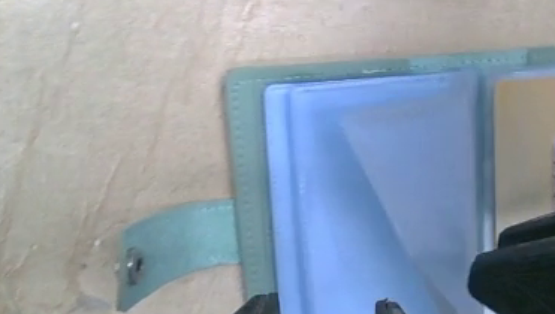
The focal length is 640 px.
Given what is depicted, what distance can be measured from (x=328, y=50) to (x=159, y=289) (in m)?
0.093

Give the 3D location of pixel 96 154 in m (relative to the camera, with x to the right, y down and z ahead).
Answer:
(-0.053, 0.000, 0.200)

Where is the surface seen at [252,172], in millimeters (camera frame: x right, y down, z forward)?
(-7, 5, 206)

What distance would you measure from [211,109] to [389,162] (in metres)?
0.059

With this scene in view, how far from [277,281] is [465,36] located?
103 millimetres

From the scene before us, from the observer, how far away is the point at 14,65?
0.633 ft

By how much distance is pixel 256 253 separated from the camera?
21.0 cm

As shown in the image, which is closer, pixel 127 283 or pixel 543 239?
pixel 543 239

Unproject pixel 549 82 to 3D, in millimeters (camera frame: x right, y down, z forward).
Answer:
(95, -26, 215)

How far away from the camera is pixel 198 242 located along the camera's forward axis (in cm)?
20.8

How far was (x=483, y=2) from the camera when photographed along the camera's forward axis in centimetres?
21.1

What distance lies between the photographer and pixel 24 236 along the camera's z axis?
201 mm

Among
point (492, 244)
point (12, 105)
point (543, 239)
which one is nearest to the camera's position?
point (543, 239)

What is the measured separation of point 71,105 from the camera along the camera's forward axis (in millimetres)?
197

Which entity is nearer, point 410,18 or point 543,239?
point 543,239

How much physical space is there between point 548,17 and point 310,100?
88 mm

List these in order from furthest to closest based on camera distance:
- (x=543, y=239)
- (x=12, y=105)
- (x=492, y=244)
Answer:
(x=492, y=244) → (x=12, y=105) → (x=543, y=239)

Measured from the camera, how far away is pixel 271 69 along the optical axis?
0.203m

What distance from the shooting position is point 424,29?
8.23 inches

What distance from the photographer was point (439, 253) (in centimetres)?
21.6

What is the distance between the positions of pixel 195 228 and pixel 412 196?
0.072 metres

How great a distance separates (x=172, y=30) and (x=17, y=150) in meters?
0.057

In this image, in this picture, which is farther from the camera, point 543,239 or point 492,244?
point 492,244
